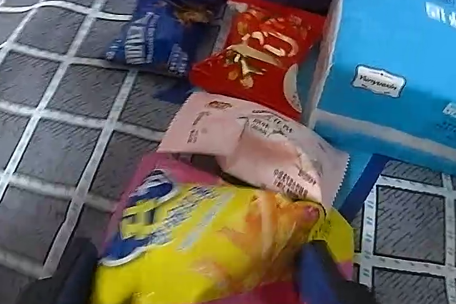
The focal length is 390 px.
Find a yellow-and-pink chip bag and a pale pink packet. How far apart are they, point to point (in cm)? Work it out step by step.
Yellow-and-pink chip bag: at (211, 285), depth ~ 9.4 cm
Pale pink packet: at (255, 147), depth ~ 14.6 cm
Offset in the image plane ~ 3.9 cm
Depth offset = 14.6 - 9.4 = 5.2 cm
Total distance = sqrt(offset in the image plane**2 + depth offset**2) = sqrt(3.9**2 + 5.2**2) = 6.5 cm
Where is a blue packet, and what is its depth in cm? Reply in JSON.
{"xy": [155, 35], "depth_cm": 19.3}
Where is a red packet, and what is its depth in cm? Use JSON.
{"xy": [261, 60], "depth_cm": 17.5}
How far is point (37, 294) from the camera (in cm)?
8.2
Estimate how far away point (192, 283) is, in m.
0.094
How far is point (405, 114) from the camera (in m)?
0.137
